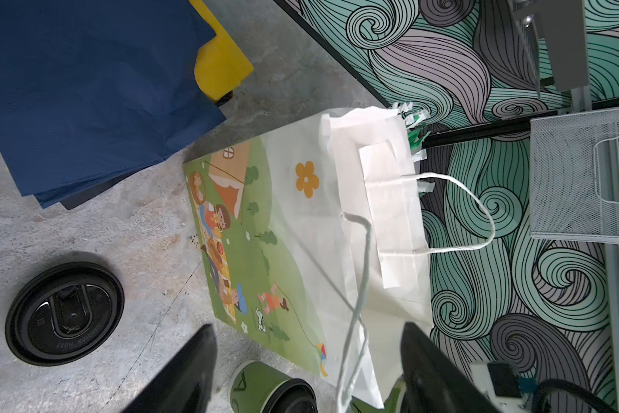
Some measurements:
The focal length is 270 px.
Input: Would moving the gripper left take it away from the blue cloth seen at (71, 43)?
Output: No.
Input: Looking across the image horizontally, which side of the gripper fingers is the black lid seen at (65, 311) on?
Output: left
Input: Which vertical direction in the frame gets the black lid over to the blue cloth seen at (71, 43)?
Output: up
